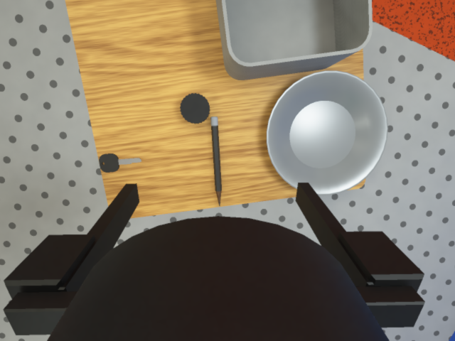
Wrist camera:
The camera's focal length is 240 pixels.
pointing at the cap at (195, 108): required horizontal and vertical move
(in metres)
left by 0.031 m, then up by 0.008 m
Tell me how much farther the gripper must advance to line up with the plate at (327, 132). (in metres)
0.240 m
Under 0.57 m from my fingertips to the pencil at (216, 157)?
yes
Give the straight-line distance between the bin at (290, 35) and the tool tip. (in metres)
0.308 m
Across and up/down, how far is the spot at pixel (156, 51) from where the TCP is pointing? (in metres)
left by 0.084 m, then up by 0.081 m
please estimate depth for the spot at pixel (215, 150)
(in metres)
0.358 m
